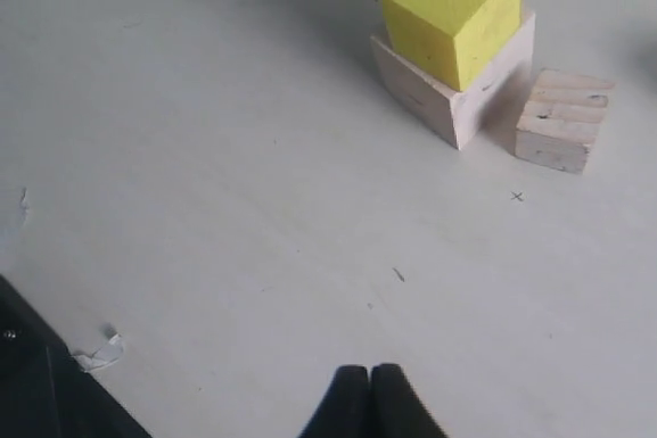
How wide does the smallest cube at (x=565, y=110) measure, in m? roughly 0.05 metres
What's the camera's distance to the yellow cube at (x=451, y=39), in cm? It's 33 centimetres away.
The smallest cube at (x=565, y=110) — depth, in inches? Roughly 15 inches from the viewpoint.
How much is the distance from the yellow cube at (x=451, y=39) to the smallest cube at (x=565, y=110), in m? Around 0.10 metres, point to point.
